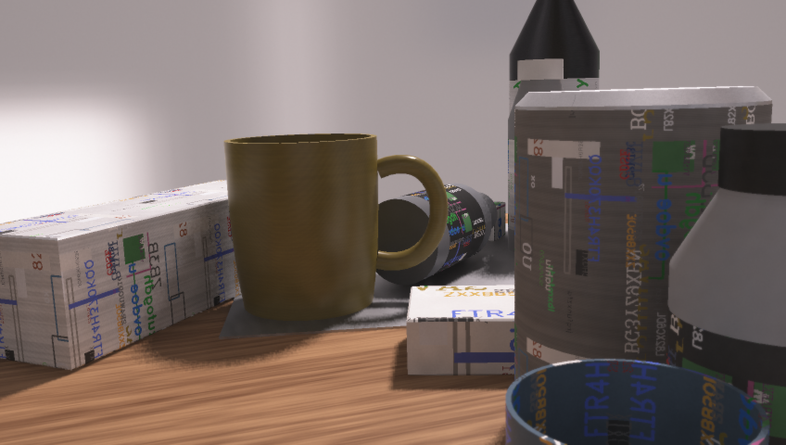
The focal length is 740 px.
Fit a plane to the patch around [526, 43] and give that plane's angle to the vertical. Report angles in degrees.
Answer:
~28 degrees.
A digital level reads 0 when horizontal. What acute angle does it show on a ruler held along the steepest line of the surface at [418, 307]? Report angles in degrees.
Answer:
~0 degrees.
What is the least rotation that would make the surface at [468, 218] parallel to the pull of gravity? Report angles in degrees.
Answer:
~20 degrees.
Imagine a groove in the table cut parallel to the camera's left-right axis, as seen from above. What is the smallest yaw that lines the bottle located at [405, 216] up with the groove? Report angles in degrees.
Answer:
~59 degrees.
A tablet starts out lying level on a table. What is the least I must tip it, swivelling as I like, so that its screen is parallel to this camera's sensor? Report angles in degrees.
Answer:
~80 degrees.
